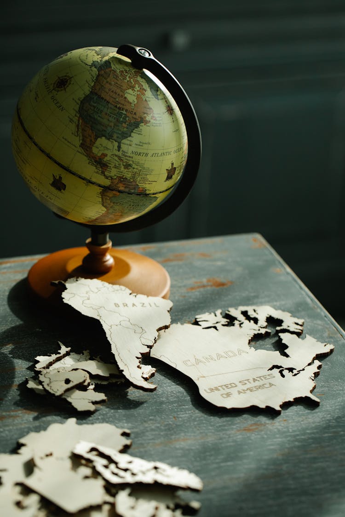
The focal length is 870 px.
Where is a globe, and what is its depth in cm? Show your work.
Location: (99, 138)
Edges: (41, 70), (156, 205)
Span in pixels = sqrt((156 - 41)^2 + (205 - 70)^2) = 177 px
Actual span ≈ 14.4 cm
Depth = focal length * actual span / span in pixels = 870 * 14.4 / 177 = 70.8 cm
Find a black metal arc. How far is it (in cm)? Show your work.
Location: (192, 144)
Edges: (158, 221), (166, 69)
Span in pixels = sqrt((166 - 158)^2 + (221 - 69)^2) = 152 px
Actual span ≈ 13.2 cm
Depth = focal length * actual span / span in pixels = 870 * 13.2 / 152 = 75.6 cm
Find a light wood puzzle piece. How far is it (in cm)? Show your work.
Location: (244, 361)
Edges: (156, 346), (320, 367)
Span in pixels = sqrt((320 - 156)^2 + (367 - 346)^2) = 165 px
Actual span ≈ 13.5 cm
Depth = focal length * actual span / span in pixels = 870 * 13.5 / 165 = 71.2 cm
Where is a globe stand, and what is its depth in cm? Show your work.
Location: (99, 269)
Edges: (30, 269), (166, 271)
Span in pixels = sqrt((166 - 30)^2 + (271 - 269)^2) = 136 px
Actual span ≈ 12.4 cm
Depth = focal length * actual span / span in pixels = 870 * 12.4 / 136 = 79.3 cm
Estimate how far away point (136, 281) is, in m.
0.793
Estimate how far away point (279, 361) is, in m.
0.709
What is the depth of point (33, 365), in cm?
70.2
